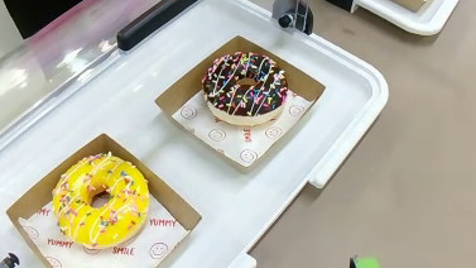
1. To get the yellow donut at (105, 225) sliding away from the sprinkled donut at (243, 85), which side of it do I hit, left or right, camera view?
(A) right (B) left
(A)
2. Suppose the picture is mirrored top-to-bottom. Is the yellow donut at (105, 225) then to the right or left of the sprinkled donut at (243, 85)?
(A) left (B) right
(A)
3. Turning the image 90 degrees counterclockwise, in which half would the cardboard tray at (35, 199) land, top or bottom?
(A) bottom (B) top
(A)
